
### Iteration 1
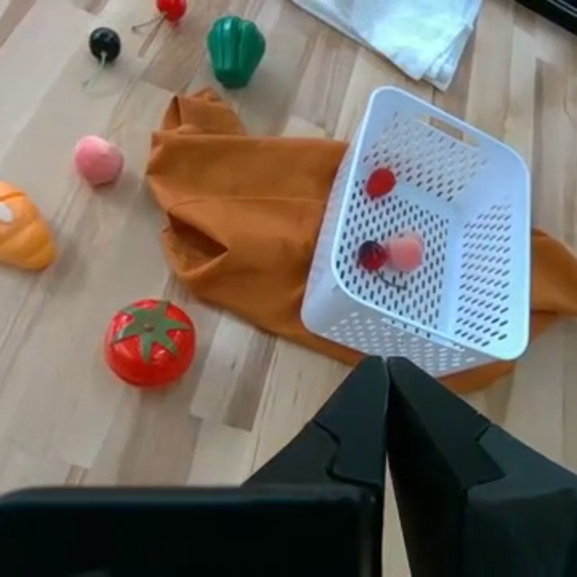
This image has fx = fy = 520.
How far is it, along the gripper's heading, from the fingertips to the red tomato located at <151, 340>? 7.2 inches

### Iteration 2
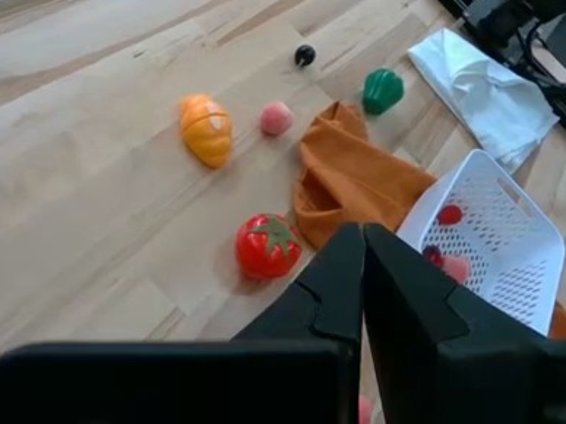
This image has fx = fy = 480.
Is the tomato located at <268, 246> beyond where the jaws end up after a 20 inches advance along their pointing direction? no

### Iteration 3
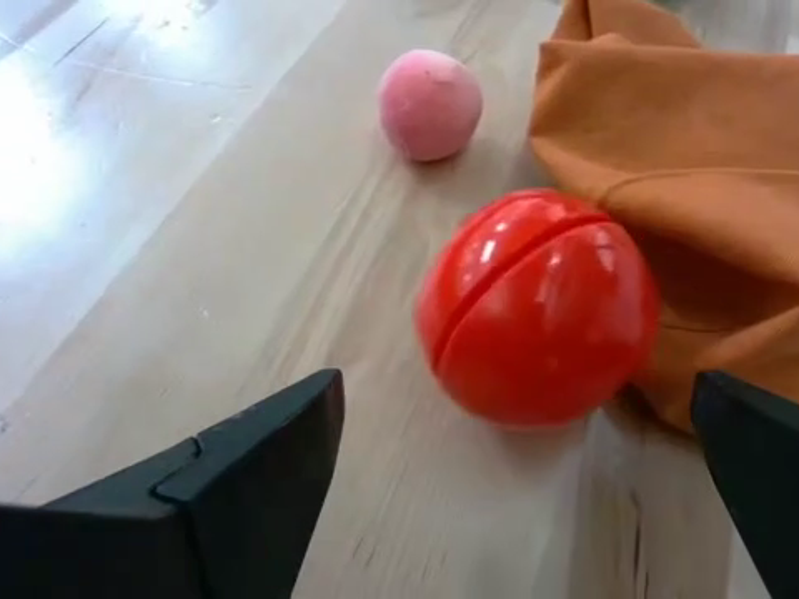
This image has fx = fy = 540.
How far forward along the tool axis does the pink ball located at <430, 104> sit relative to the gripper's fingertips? 3.0 inches

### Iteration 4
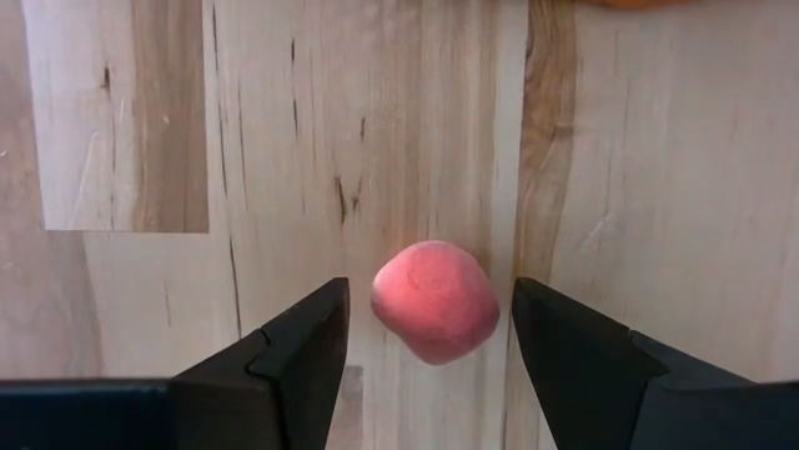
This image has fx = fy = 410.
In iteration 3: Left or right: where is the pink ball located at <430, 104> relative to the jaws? left
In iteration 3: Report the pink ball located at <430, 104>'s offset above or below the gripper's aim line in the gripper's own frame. up 2.2 inches
